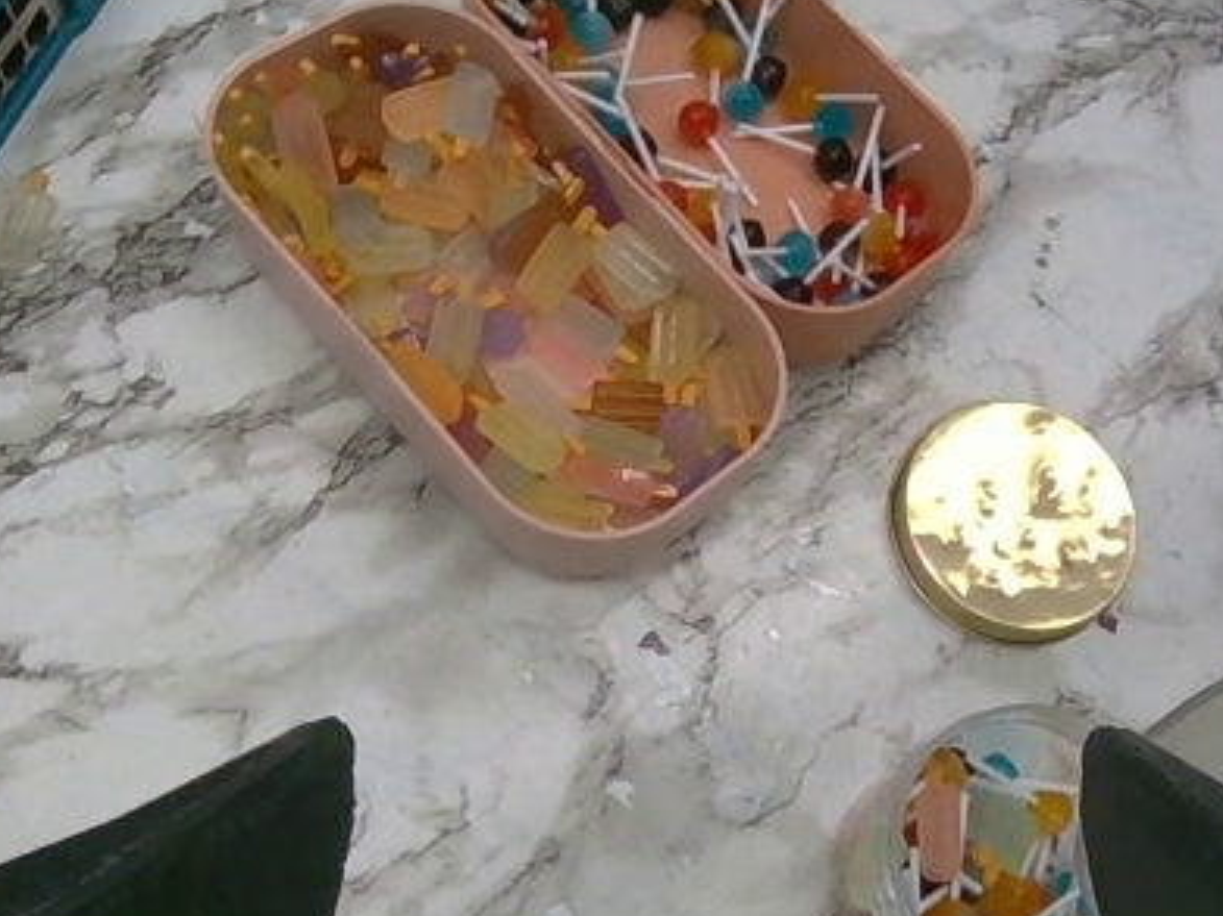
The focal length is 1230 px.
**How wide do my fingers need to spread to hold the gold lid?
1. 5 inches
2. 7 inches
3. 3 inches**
3

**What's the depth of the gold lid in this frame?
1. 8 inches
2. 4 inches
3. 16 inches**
3

